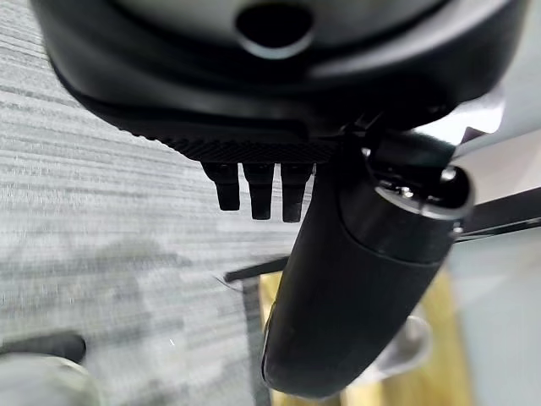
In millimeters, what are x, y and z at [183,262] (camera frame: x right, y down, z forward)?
(-220, 111, 570)

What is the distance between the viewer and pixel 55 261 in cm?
44.3

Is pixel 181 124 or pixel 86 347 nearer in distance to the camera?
pixel 181 124

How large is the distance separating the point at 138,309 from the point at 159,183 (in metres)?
0.262

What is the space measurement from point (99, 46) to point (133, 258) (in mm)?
559

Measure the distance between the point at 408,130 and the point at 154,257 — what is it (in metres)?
0.580

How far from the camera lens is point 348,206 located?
0.168 ft

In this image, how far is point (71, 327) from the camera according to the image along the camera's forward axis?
429 mm

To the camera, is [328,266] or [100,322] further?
[100,322]

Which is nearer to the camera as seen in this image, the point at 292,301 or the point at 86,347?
the point at 292,301

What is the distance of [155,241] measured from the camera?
0.548 m

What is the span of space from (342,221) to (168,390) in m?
0.618

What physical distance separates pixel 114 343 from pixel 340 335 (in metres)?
0.555

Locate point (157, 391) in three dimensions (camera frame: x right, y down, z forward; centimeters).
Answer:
(-24.1, 34.3, 49.4)

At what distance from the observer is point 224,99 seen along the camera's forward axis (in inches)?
1.99

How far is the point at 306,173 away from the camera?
4.94 inches

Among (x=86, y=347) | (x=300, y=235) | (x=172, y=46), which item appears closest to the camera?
(x=172, y=46)

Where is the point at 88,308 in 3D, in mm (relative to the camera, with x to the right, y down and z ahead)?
(-344, 169, 455)

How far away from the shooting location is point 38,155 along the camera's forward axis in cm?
46.3

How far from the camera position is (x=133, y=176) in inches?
21.69

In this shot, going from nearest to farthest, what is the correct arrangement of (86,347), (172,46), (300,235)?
1. (172,46)
2. (300,235)
3. (86,347)

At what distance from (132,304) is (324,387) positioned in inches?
21.17

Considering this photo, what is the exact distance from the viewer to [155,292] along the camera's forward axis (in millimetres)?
528
